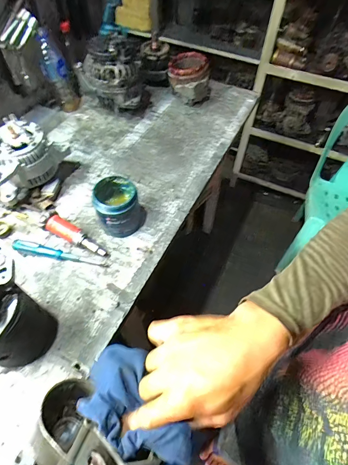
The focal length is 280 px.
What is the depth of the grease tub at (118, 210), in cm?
60.3
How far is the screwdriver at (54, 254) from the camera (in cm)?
58.3
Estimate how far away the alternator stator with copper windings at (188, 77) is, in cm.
87.6
